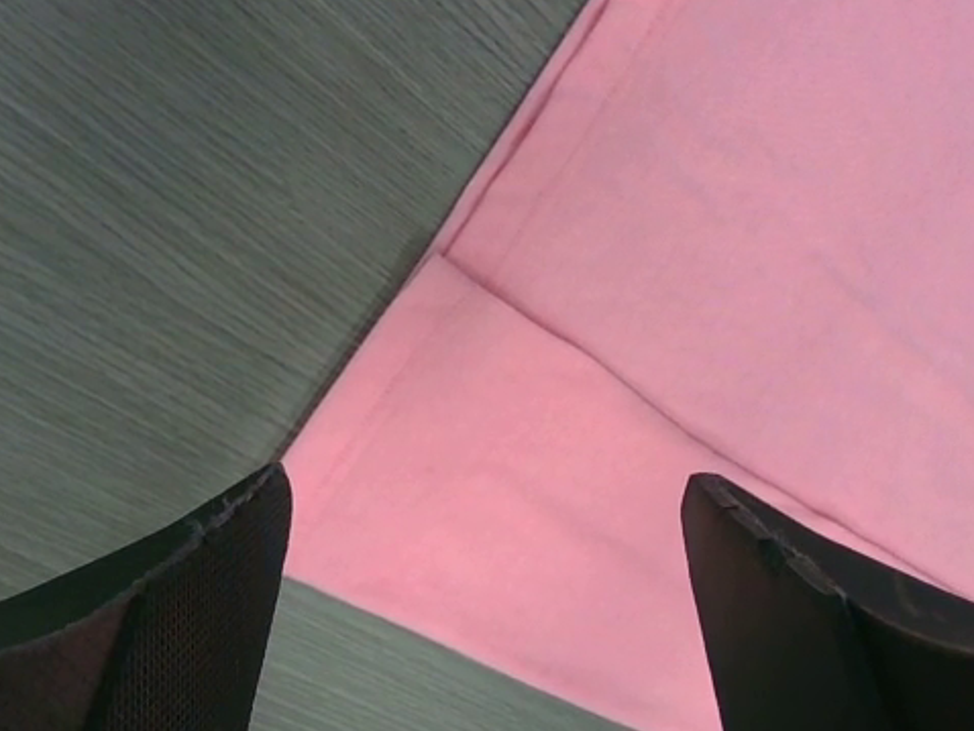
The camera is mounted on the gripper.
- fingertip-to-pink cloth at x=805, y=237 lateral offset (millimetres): right 115
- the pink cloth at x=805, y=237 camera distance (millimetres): 298
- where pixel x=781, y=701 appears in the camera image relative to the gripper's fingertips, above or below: below
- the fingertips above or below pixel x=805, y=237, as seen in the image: below
